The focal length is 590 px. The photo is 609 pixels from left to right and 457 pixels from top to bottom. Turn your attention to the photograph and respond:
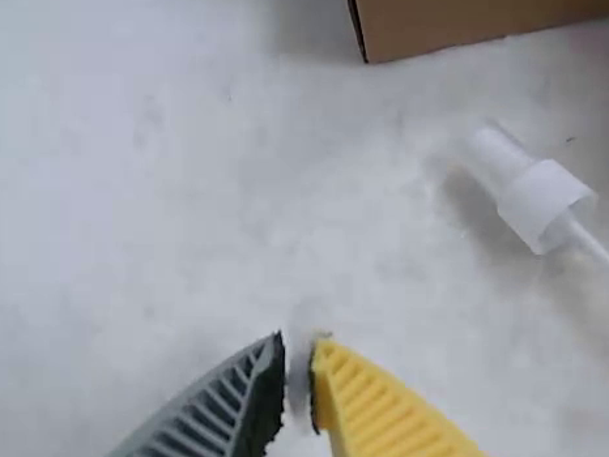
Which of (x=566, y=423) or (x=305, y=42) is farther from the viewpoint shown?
(x=305, y=42)

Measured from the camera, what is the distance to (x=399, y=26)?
0.723 feet

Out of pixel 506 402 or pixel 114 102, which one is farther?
pixel 114 102

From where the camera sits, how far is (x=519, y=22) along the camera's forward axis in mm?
221

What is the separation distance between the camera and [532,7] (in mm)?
216

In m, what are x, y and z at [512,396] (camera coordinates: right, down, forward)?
(0.058, 0.047, 0.161)

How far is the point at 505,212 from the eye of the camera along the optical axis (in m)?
0.18

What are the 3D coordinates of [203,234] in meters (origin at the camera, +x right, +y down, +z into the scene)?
(-0.035, 0.002, 0.207)

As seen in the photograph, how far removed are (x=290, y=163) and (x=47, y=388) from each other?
0.11m

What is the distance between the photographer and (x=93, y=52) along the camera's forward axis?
0.887ft

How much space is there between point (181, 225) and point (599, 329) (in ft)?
0.46

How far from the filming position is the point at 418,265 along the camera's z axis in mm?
184

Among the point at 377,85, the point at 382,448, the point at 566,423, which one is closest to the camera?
the point at 382,448

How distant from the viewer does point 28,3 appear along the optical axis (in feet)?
1.01

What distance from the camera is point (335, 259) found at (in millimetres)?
192

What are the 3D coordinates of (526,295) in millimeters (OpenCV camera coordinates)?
(66, 20, 172)

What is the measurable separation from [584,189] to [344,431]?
0.356ft

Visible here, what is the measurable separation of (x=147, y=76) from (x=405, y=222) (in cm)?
13.3

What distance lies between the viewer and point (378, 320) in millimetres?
180

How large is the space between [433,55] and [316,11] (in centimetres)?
6.0

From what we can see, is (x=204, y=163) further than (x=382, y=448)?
Yes

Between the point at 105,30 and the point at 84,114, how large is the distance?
0.04m

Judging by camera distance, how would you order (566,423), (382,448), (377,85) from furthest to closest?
(377,85) → (566,423) → (382,448)
